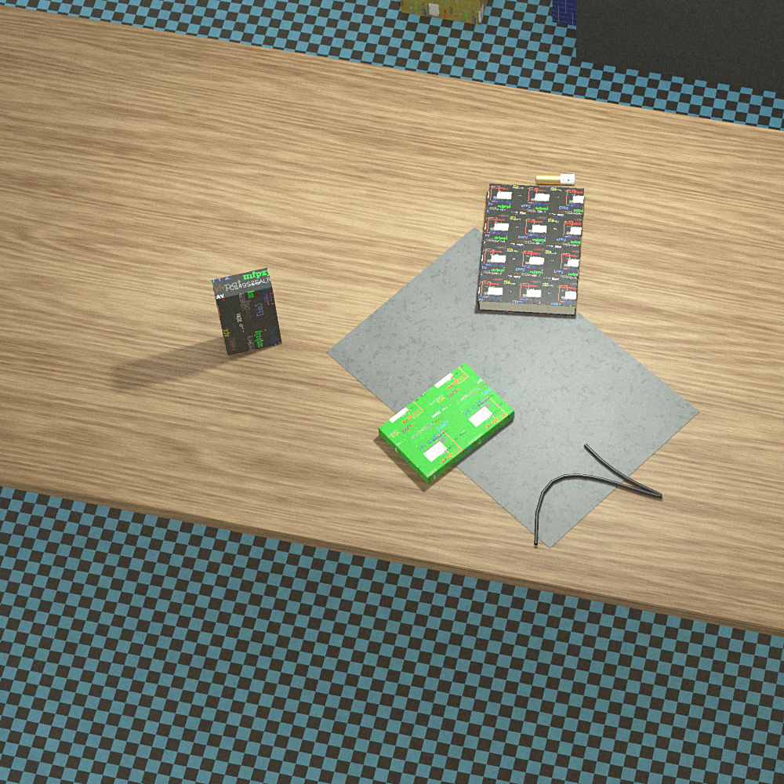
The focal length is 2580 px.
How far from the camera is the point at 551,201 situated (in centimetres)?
438.4

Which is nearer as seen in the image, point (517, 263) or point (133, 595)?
point (517, 263)

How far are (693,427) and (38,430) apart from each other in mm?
1072

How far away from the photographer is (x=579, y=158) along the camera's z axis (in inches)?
175.75

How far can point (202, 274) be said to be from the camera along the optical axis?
438.6 centimetres

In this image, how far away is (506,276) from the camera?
431.4 centimetres

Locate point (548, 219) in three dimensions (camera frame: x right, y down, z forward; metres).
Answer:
(0.264, -0.291, 4.366)

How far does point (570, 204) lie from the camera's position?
4379 millimetres

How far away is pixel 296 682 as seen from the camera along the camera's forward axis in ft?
16.14

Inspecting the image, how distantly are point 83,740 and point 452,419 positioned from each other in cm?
114.9

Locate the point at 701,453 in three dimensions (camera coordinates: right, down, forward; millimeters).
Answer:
(498, 99, 4163)

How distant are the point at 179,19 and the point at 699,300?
1.86m

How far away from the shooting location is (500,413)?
419.3 cm

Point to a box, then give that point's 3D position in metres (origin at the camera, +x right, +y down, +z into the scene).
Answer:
[446,422], at (0.088, 0.050, 4.190)

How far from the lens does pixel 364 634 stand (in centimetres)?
496.3

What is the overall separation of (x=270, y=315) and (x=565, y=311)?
49.3 centimetres

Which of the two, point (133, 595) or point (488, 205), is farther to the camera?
point (133, 595)

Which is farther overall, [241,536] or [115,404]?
[241,536]
